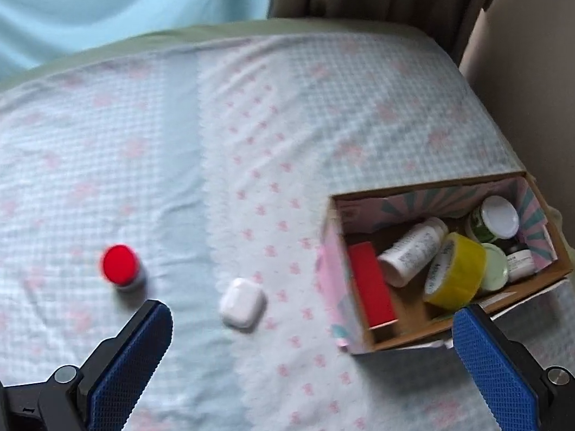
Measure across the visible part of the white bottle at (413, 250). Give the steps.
Real size ≈ 4.7 cm
Edge pixels: (401, 237), (426, 264)
Apparent size = √((426 − 401)² + (264 − 237)²) = 37 px
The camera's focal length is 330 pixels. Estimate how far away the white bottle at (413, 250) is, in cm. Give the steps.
Distance = focal length × real size / apparent size = 330 × 4.7 / 37 = 41.9 cm
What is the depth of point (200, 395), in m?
0.326
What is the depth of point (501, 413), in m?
0.069
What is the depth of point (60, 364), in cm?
30.3
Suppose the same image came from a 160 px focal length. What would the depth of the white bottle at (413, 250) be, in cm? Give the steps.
Distance = focal length × real size / apparent size = 160 × 4.7 / 37 = 20.3 cm
